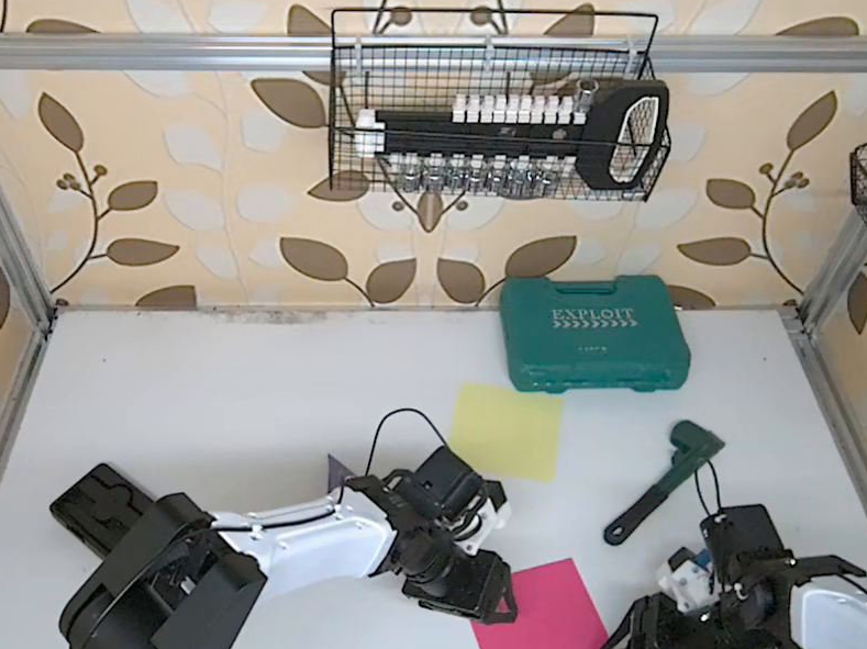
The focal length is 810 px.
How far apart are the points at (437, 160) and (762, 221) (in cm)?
54.6
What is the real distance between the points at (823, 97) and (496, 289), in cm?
48.5
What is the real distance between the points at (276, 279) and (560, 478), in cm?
51.4
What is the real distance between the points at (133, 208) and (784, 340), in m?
0.964
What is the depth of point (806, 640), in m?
0.622
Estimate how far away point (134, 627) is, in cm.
51.3
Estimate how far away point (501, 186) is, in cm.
90.3
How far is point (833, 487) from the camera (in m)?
1.045
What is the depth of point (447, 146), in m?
0.866
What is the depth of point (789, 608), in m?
0.638
